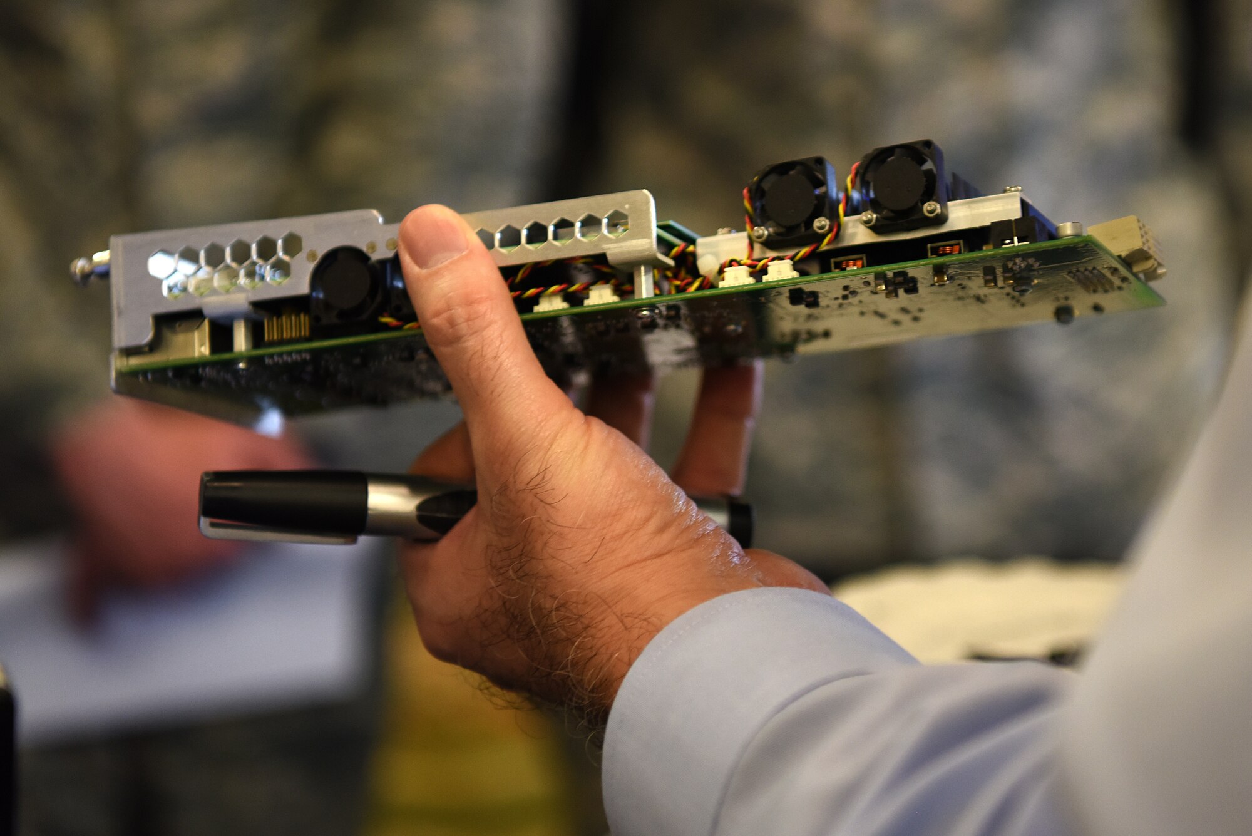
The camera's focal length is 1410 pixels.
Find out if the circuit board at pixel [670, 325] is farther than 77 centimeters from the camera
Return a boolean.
false
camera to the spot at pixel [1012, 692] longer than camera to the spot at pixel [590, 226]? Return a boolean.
false
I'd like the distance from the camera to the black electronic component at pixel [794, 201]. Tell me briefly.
Looking through the camera, the black electronic component at pixel [794, 201] is about 38.4 centimeters away.
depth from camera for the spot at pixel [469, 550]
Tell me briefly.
The spot at pixel [469, 550] lies at roughly 43.4 centimeters from the camera.
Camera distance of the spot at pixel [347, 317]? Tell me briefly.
From where the picture was taken, the spot at pixel [347, 317] is about 41.4 centimeters away.
